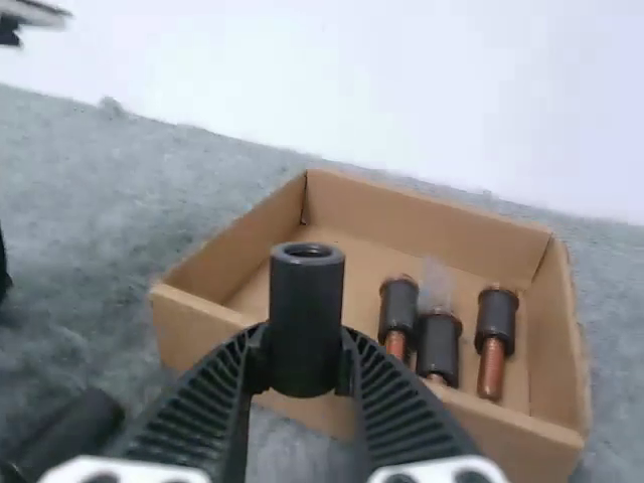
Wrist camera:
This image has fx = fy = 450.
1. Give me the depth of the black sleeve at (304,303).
It's 0.107m away.
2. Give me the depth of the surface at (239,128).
It's 0.466m away.
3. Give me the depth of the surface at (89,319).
It's 0.209m away.
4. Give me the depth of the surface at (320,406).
It's 0.164m away.
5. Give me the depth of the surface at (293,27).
It's 0.405m away.
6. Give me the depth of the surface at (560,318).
It's 0.201m away.
